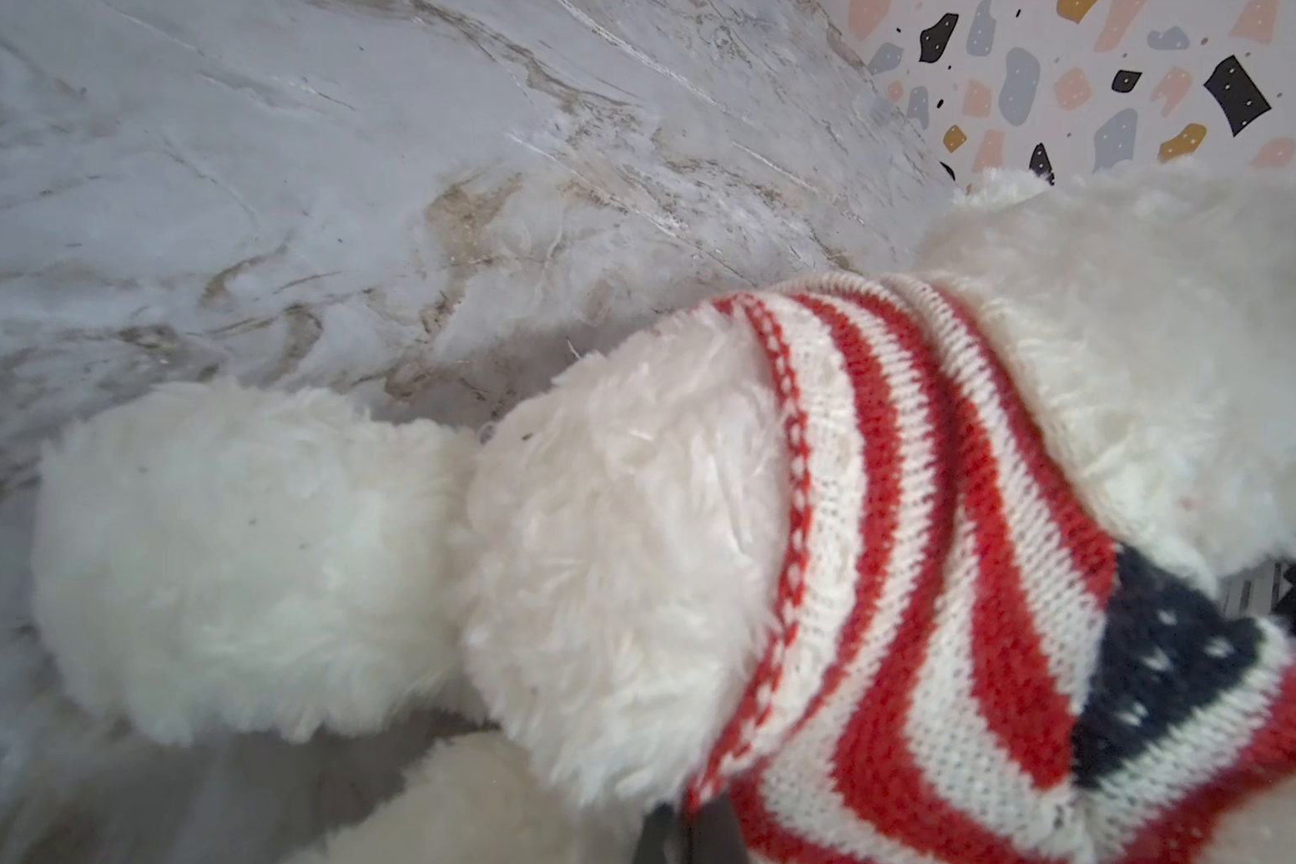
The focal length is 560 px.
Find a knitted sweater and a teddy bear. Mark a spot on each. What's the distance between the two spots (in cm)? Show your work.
Knitted sweater: pixel (1011, 746), depth ≈ 8.5 cm
Teddy bear: pixel (822, 569), depth ≈ 8.2 cm
Offset across the image ≈ 3.9 cm
Depth offset = 8.5 - 8.2 = 0.3 cm
Distance = √(offset across the image² + depth offset²) = √(3.9² + 0.3²) = 3.9 cm
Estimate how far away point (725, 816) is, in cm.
8.1
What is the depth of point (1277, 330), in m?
0.102
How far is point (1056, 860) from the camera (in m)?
0.083
